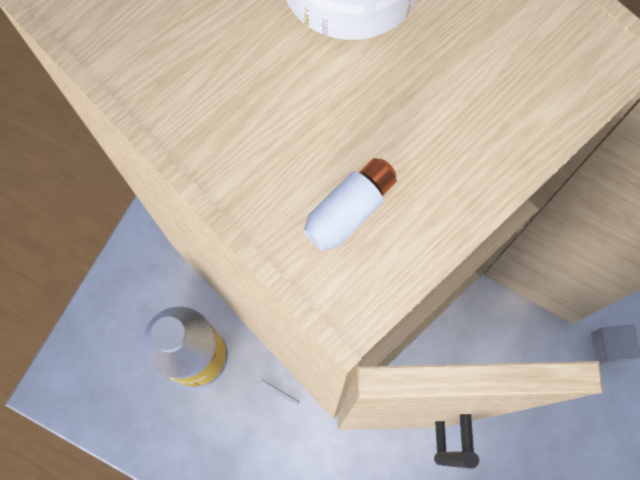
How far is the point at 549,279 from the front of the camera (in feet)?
2.520

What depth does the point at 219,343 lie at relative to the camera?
78.1 centimetres

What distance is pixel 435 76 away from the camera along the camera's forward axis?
15.41 inches

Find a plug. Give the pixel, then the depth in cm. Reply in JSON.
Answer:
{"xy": [349, 204], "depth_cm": 35.2}

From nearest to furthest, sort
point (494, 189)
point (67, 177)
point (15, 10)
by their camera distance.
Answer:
1. point (494, 189)
2. point (15, 10)
3. point (67, 177)

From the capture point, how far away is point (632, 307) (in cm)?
86.0

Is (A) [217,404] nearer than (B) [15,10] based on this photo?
No

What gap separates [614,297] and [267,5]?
0.471 m

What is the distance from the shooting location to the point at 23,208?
1619 mm

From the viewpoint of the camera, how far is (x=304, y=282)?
0.364 meters

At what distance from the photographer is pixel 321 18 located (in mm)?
378

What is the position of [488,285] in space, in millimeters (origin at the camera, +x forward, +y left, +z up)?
(867, -188, -51)

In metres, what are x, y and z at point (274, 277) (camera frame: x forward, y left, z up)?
(0.364, 0.021, -0.018)

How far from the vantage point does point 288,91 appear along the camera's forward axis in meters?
0.390

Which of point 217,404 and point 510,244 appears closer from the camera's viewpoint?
point 510,244

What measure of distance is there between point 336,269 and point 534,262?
431 millimetres

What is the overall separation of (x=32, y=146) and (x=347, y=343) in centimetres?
146.3

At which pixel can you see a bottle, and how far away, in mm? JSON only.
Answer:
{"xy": [184, 347], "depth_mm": 703}

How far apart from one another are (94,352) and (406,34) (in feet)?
1.910
